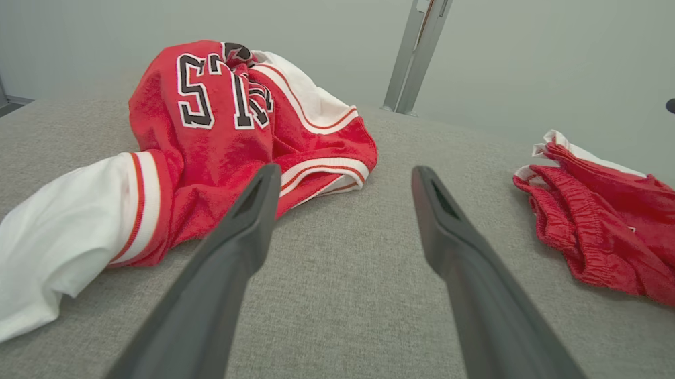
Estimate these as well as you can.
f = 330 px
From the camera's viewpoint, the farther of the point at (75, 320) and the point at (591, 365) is the point at (591, 365).
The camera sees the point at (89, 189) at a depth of 189mm.
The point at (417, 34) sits 694mm from the camera.
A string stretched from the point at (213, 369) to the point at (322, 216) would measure 199mm.
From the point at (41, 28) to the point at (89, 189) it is 842mm.
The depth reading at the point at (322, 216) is 262mm.
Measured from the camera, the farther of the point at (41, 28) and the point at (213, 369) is the point at (41, 28).
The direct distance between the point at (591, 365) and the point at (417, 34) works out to 661mm.
